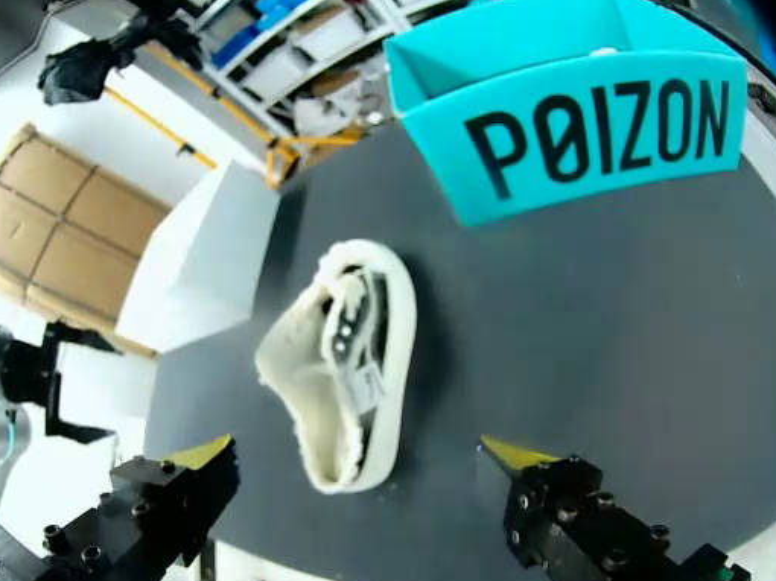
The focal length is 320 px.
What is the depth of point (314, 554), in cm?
28.4
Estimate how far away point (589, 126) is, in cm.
17.9
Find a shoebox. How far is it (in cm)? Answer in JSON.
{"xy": [586, 108], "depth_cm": 16.5}
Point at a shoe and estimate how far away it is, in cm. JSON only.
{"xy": [333, 359], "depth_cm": 24.6}
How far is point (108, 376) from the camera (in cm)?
116.4
